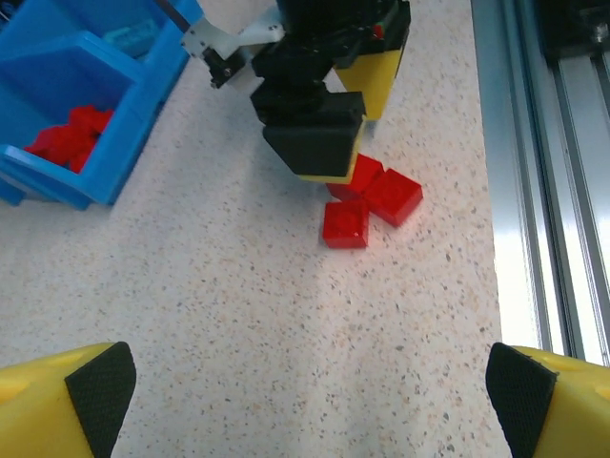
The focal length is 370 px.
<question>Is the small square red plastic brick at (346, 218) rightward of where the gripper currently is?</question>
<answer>Yes.</answer>
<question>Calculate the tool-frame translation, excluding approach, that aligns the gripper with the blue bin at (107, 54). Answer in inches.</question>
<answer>Left: 8.8 inches and up: 2.3 inches.</answer>
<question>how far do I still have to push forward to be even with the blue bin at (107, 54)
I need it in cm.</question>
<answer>36.9 centimeters.</answer>
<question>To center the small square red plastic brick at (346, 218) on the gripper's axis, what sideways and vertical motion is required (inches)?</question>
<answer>Right: 1.1 inches and down: 2.0 inches.</answer>
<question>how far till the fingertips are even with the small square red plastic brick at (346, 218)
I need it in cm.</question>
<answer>18.9 centimeters.</answer>
